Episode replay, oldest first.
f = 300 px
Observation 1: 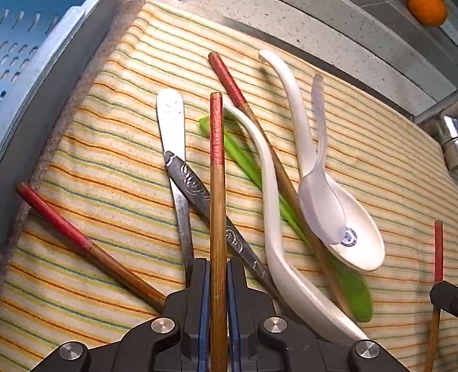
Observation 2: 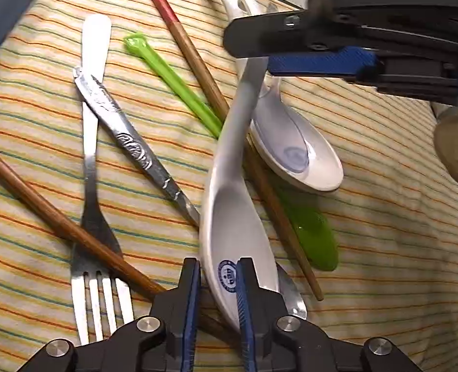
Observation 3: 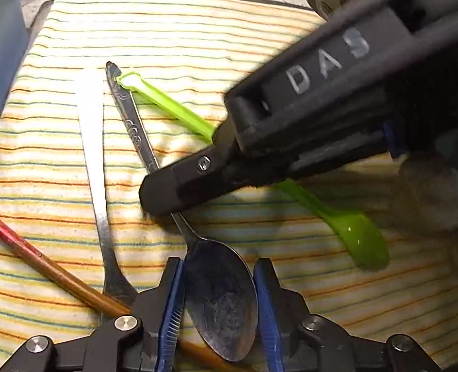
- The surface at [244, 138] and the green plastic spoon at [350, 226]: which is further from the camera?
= green plastic spoon at [350, 226]
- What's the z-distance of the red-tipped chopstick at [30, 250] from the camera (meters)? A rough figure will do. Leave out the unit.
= 0.11
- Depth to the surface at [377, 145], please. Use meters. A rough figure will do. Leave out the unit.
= 0.12
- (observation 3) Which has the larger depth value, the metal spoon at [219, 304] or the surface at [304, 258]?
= surface at [304, 258]
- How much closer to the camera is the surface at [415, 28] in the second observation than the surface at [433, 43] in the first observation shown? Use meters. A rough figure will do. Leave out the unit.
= 0.28
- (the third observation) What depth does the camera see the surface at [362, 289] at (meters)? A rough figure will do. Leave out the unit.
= 0.13
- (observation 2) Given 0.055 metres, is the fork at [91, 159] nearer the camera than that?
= No.
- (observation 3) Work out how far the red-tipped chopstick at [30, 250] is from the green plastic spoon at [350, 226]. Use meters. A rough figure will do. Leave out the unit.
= 0.15
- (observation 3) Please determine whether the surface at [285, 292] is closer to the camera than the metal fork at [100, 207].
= Yes.
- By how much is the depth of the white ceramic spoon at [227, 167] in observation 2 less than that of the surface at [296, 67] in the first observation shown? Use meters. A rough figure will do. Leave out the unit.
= 0.10
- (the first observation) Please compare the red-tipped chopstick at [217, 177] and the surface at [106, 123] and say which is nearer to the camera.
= red-tipped chopstick at [217, 177]
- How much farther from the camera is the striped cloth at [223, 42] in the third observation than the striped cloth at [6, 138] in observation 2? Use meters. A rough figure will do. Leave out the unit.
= 0.07
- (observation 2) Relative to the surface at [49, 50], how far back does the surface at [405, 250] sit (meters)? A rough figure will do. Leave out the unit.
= 0.06
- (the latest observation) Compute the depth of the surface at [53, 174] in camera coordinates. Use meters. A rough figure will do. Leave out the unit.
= 0.13
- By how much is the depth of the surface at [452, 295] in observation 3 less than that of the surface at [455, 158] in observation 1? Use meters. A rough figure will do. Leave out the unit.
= 0.14
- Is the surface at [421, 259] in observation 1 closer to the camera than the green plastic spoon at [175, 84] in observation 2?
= No.
